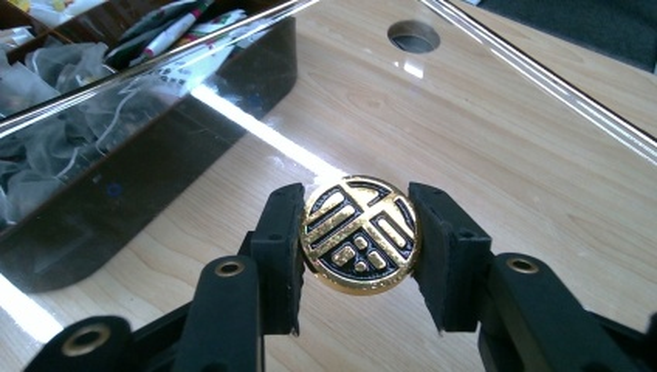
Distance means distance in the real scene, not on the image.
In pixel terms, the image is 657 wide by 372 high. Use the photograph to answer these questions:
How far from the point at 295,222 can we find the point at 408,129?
196 millimetres

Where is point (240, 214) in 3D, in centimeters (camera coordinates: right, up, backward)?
(-5.6, -1.9, -21.8)

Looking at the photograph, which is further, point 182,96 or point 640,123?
point 640,123

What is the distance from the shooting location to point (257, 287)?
63 millimetres

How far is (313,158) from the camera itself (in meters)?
0.242

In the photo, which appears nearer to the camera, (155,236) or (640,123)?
(155,236)

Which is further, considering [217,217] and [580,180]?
[580,180]

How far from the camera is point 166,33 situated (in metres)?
0.228

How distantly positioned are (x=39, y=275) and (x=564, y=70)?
40.8 centimetres

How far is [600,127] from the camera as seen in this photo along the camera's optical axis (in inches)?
10.48

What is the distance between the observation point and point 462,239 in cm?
7.2

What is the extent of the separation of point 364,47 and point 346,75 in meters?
0.042

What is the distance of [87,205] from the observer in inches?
6.48

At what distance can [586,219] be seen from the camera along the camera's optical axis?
225mm

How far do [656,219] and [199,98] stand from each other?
0.306 m

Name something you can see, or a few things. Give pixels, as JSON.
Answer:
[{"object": "clear lid", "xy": [496, 140]}]

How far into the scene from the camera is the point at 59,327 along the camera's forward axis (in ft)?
0.589

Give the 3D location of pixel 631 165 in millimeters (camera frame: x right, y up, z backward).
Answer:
(225, 15, -248)
